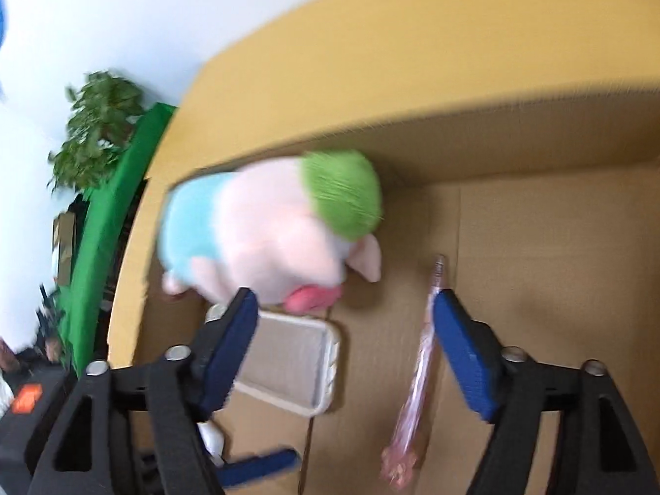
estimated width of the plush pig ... 8.7 centimetres
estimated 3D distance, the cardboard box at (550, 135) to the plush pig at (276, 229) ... 15.8 centimetres
